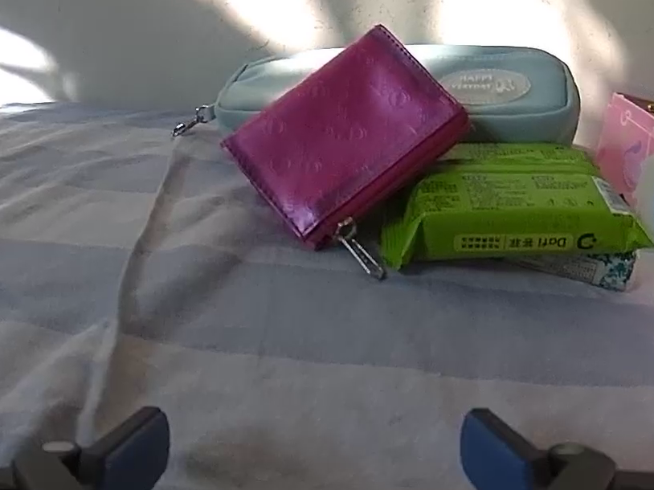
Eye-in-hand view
If the green wipes pack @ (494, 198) is your reference, is the magenta wallet up or down in this image?
=> Up.
The green wipes pack is the destination. Which way should the magenta wallet be pushed: left or right?
=> Right.
Getting the teal pouch to the magenta wallet means moving it which way on screen, right or left?
=> Left.
Which way in the image, up or down, should the robot move the teal pouch to put it at the green wipes pack?
=> Down.
